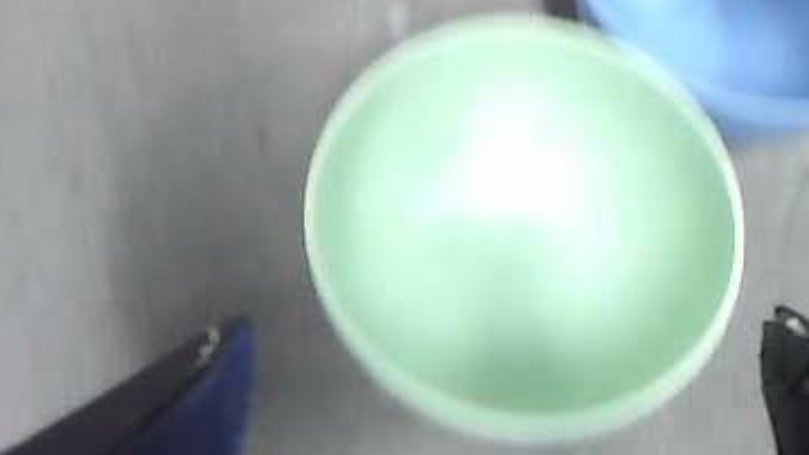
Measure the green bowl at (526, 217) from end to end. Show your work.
Actual size ~ 14.6 cm
Endpoints: (305, 228), (742, 228)
Apparent size = 742 - 305 = 437 px
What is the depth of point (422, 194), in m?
0.404
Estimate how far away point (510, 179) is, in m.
0.414
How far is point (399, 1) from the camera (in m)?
0.472
